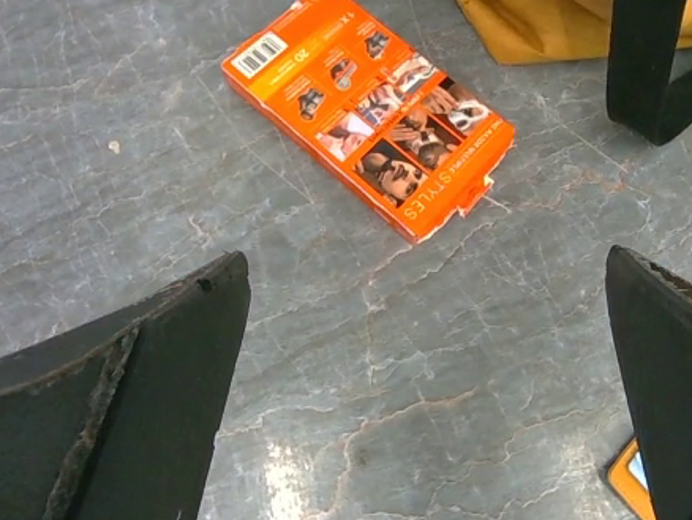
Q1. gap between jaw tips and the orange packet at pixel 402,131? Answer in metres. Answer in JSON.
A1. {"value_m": 0.256}

